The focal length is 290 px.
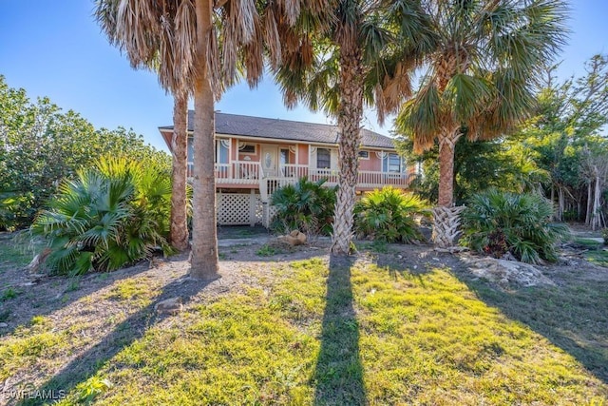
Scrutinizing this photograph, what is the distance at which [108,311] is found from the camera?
13.3 ft

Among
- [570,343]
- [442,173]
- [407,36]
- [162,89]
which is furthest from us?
[442,173]

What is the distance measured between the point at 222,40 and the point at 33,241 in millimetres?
6052

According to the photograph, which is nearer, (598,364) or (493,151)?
(598,364)

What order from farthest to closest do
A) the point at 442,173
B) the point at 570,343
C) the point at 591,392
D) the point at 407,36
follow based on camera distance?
the point at 442,173 > the point at 407,36 > the point at 570,343 > the point at 591,392

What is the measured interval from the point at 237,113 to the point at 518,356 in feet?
65.9

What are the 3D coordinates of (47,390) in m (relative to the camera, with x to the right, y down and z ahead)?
(-2.32, 1.70, 2.60)

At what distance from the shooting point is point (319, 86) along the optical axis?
8.27 metres

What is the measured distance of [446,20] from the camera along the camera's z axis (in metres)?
7.34

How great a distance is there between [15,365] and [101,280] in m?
2.34

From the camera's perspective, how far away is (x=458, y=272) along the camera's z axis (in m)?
6.31

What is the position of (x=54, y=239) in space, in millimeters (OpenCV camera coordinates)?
(-4944, 716, 5676)

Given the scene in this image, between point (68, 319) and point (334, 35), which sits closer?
point (68, 319)

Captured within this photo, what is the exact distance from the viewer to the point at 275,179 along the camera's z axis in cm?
1402

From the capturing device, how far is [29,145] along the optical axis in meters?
12.6

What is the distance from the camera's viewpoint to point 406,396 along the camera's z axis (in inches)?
102

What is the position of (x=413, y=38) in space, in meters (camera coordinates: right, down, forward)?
(2.51, -3.77, 6.56)

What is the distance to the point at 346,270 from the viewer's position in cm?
606

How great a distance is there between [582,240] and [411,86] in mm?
9538

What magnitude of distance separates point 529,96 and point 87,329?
10.2 metres

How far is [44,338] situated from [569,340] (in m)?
6.36

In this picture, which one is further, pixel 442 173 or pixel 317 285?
pixel 442 173

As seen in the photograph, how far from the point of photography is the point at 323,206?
11250 millimetres
